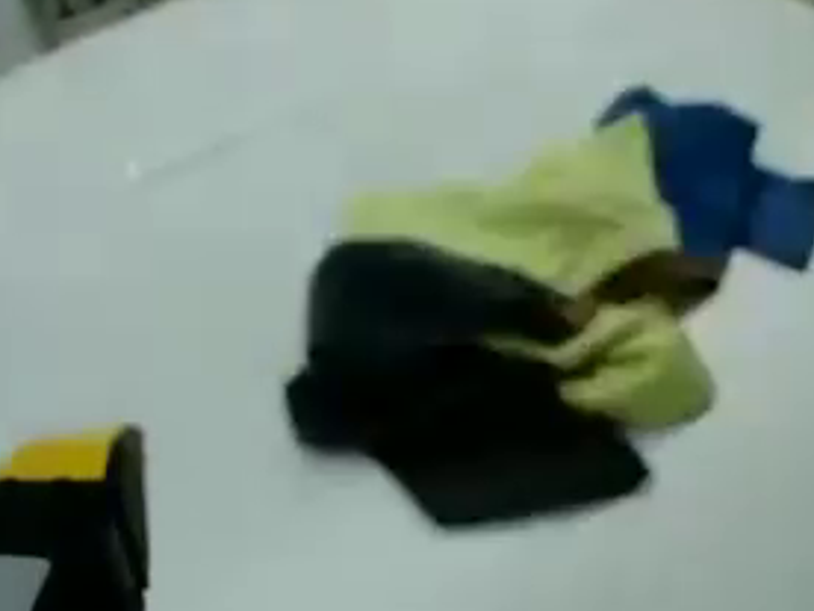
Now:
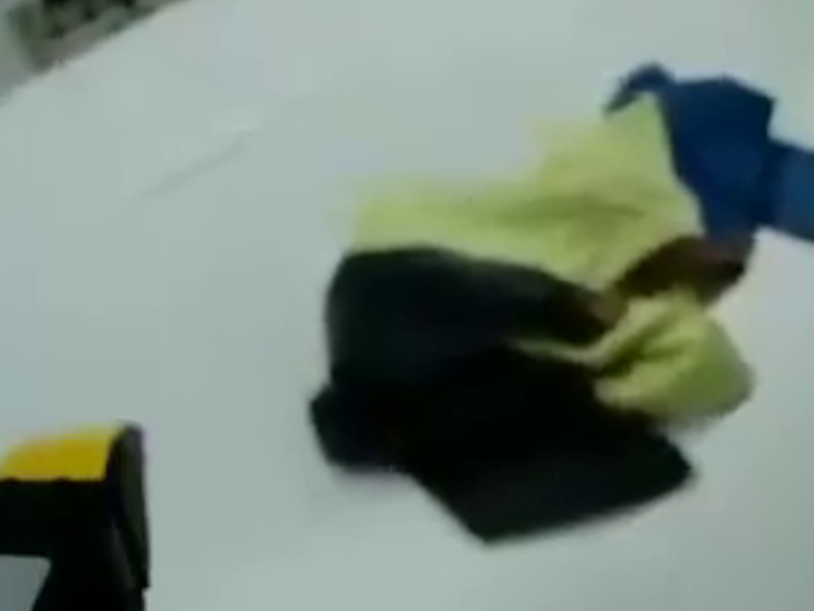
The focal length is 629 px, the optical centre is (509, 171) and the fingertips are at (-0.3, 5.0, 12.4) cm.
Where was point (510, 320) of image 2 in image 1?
[484, 318]
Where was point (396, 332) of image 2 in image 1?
[375, 320]
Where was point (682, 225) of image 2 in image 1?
[659, 240]
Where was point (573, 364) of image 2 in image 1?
[542, 363]
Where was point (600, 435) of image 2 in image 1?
[561, 435]
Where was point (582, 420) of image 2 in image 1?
[546, 418]
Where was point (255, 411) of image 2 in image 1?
[234, 394]
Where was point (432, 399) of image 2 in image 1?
[404, 389]
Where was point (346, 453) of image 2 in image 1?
[319, 436]
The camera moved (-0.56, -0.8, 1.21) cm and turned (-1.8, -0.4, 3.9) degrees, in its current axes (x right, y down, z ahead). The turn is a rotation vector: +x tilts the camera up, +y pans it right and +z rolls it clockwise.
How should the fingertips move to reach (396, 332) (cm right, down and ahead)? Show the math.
Match in image 1: (375, 320)
Lens distortion: small
Without the rotation = (375, 320) rotated by (1.8, 0.4, -3.9) degrees = (390, 308)
Disparity in y = 308 − 332 = -24 px
Pixels from centre = 308 − 171 = 137 px
Depth = (focal length × move down − pixels from centre × move ahead) ÷ disparity = (629 × (-0.8) − 137 × 1.21) ÷ (-24) = (-503.2 − 165.77) ÷ (-24) = -668.97 ÷ (-24) = 27.9 cm
Right of the camera ≈ -5.2 cm
Down from the camera ≈ 7.4 cm
Offset = (right, down, depth) − fingertips = (-5.2, 7.4, 27.9) − (-0.3, 5.0, 12.4) = (-4.9, 2.4, 15.5) cm
Between the fingers? no
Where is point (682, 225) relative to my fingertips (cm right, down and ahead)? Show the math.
Match in image 1: (659, 240)
Lens distortion: too large to triangulate
Estimated depth ≈ 33.8 cm
Right of the camera ≈ 9.6 cm
Down from the camera ≈ 3.0 cm
Offset = (right, down, depth) − fingertips = (9.6, 3.0, 33.8) − (-0.3, 5.0, 12.4) = (9.9, -2.0, 21.4) cm
Between the fingers? no
